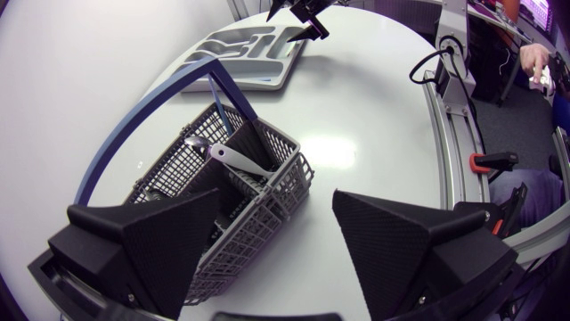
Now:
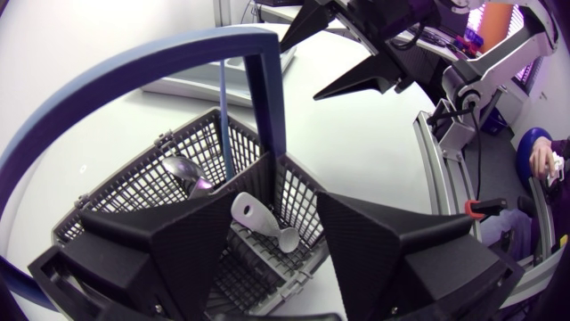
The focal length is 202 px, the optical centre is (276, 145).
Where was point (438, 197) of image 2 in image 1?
[443, 150]
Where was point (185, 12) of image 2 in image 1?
[203, 14]
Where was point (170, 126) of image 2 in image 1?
hidden
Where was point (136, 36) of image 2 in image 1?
[163, 45]
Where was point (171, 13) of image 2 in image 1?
[190, 18]
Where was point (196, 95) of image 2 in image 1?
hidden
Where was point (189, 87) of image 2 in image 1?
hidden
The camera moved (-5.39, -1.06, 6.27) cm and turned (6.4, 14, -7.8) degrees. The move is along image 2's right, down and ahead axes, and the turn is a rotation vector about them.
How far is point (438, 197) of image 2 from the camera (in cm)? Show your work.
Same point in image 1: (443, 150)
Lens distortion: too large to triangulate
Estimated depth ≈ 22.4 cm
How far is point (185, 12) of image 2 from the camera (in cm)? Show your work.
Same point in image 1: (203, 14)
Lens distortion: too large to triangulate
Estimated depth ≈ 76.6 cm
